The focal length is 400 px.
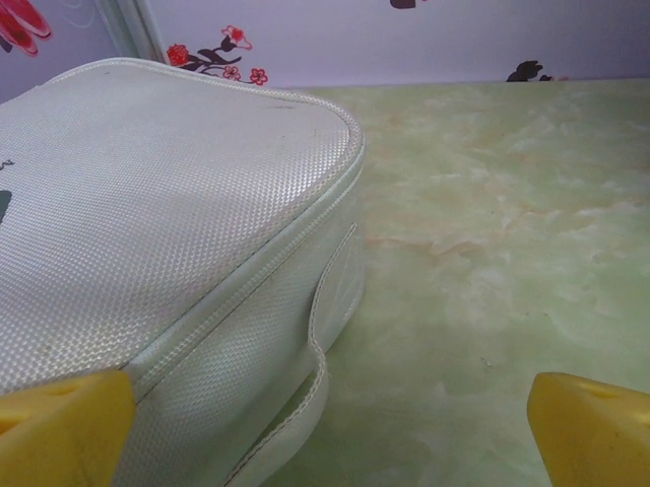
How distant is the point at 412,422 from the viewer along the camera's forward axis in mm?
167

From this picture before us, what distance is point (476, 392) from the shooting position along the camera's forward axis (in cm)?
17.3

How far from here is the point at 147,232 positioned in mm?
127

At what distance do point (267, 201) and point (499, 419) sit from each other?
0.130 meters

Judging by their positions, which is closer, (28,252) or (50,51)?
(28,252)

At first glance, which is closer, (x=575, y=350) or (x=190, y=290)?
(x=190, y=290)

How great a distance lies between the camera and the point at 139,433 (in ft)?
0.325

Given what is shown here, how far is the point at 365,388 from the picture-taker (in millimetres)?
180

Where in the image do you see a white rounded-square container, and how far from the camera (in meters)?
[152,203], 0.138 meters

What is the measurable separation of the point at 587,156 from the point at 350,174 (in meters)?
0.233

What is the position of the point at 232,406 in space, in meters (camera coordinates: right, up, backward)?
(-0.029, -0.051, -0.123)

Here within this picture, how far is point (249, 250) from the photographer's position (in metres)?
0.117

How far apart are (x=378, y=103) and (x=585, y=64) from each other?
213 mm

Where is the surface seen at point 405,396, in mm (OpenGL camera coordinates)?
(36, -68, -175)

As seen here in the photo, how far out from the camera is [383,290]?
0.217 meters

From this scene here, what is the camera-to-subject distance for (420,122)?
0.339 metres

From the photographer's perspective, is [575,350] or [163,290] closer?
[163,290]

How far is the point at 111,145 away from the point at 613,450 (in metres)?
0.193
